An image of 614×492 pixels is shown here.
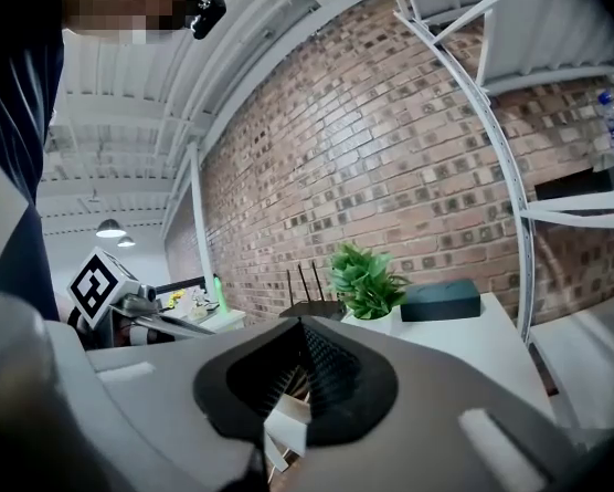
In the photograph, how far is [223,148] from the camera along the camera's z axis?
1.319 metres

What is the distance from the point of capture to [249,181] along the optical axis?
1108 millimetres

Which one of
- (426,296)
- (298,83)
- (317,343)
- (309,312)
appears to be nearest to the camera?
(317,343)

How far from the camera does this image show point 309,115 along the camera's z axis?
2.371 ft

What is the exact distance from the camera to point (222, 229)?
147.3 cm

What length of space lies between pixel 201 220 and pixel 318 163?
1354mm

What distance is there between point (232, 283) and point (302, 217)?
41.47 inches

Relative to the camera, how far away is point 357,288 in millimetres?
401

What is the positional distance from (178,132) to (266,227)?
1581 millimetres

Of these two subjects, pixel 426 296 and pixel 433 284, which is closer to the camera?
pixel 426 296

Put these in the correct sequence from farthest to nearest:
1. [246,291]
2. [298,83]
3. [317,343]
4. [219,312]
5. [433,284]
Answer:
[246,291] → [219,312] → [298,83] → [433,284] → [317,343]

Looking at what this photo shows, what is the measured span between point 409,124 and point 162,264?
14.135 ft

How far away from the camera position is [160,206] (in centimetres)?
268.4

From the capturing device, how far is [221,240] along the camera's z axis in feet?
4.958

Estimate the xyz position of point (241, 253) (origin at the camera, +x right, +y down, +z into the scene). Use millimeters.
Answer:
(-530, 65, 1294)

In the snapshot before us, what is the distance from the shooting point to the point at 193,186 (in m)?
1.487

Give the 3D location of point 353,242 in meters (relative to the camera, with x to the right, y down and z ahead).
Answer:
(0.201, -0.013, 0.700)

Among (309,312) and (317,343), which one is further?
(309,312)

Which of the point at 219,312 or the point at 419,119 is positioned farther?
the point at 219,312

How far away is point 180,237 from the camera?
2.626 meters

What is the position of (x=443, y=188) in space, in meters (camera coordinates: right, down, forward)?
(0.464, -0.189, 0.455)

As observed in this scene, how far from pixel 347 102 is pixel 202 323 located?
136.7 centimetres

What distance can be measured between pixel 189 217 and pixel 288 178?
210.2 cm
